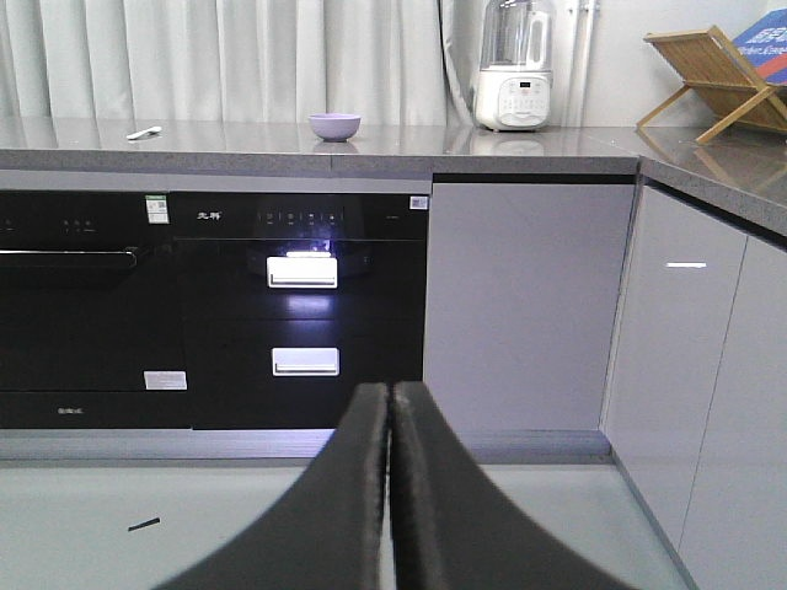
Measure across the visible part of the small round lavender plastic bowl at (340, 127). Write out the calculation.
Physical size ≈ 11.3 cm
Edges: (311, 127), (358, 127)
Size in pixels = 358 − 311 = 47 px
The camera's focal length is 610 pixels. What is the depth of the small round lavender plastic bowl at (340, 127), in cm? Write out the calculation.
Depth = focal length × physical size / size in pixels = 610 × 11.3 / 47 = 146.7 cm
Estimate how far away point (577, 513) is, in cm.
146.0
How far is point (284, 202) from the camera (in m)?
1.375
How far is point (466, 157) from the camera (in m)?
1.344
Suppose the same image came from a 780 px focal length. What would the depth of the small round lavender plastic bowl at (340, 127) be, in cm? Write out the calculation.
Depth = focal length × physical size / size in pixels = 780 × 11.3 / 47 = 187.5 cm
